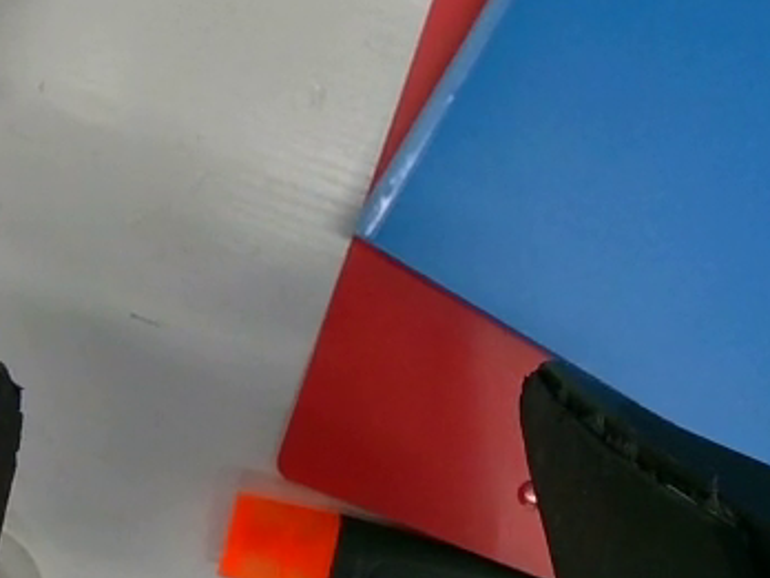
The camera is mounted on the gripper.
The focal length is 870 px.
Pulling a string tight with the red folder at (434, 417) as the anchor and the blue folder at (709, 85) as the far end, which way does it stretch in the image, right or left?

Right

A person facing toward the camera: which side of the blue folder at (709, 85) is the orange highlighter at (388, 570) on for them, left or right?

Right

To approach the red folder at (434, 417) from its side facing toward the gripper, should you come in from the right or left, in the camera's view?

Left

